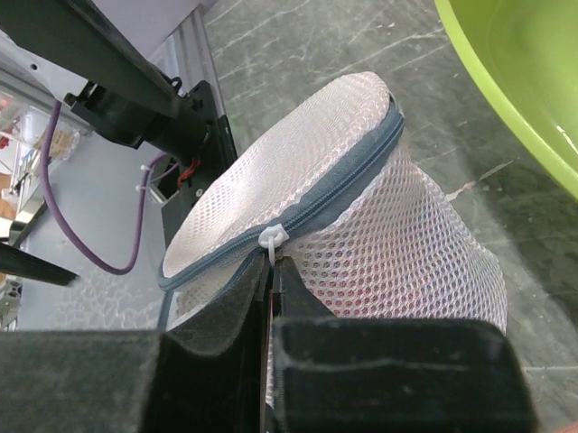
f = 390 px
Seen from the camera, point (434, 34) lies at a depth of 34.4 cm.
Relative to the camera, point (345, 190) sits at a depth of 14.5 cm.
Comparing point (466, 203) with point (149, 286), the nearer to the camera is point (466, 203).
